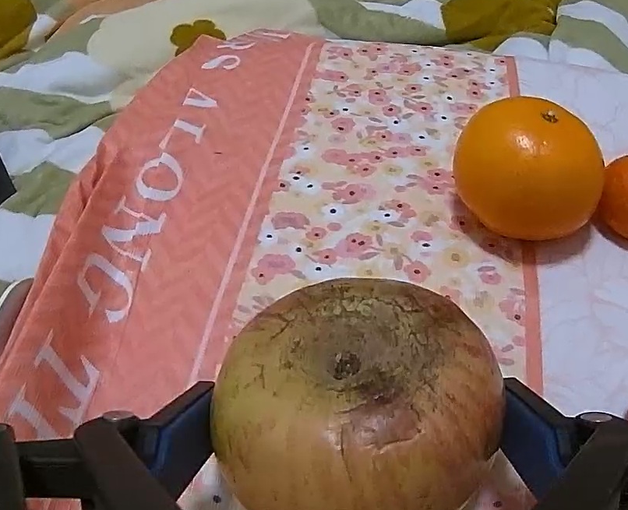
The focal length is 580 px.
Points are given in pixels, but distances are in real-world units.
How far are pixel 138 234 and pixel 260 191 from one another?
0.180 feet

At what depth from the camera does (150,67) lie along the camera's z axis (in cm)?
64.4

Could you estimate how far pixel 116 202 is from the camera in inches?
9.32

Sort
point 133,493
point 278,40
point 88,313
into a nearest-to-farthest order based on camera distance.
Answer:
point 133,493
point 88,313
point 278,40

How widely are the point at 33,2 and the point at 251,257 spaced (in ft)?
2.517

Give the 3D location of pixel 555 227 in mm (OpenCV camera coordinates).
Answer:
(89, -10, 203)

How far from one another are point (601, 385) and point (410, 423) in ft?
0.339

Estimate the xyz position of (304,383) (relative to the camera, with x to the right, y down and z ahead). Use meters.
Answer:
(-0.002, 0.026, 0.118)

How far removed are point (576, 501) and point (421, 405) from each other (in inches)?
1.77

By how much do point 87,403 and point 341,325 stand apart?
0.108m

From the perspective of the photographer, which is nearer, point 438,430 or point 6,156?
point 438,430

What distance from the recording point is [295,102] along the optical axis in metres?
0.288

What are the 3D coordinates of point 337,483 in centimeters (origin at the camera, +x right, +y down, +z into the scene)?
(0.4, 4.5, 10.9)

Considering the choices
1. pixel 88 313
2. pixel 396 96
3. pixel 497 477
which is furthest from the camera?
pixel 396 96

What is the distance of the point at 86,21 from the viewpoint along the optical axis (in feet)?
2.279

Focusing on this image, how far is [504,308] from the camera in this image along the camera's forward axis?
201mm

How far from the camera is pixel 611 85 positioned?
289 millimetres

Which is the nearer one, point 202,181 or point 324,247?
point 324,247

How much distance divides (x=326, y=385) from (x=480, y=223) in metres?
0.136

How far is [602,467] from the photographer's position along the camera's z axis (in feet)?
0.261

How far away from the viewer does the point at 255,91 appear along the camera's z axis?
0.948ft

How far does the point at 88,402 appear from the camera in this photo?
186 mm

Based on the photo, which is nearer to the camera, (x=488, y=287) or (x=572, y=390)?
(x=572, y=390)
